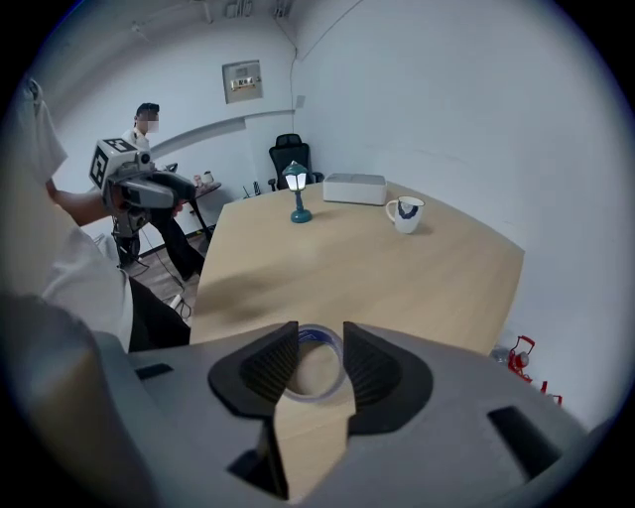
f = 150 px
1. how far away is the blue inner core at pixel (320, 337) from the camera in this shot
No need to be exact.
About 19 centimeters.
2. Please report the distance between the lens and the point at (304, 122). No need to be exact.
About 165 centimeters.
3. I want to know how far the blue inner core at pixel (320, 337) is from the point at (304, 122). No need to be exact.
About 234 centimeters.
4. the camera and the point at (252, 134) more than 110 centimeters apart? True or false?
True.
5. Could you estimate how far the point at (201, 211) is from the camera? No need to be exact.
About 194 centimeters.
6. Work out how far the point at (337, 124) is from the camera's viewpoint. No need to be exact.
About 110 centimeters.
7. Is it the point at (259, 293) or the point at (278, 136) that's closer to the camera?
The point at (259, 293).
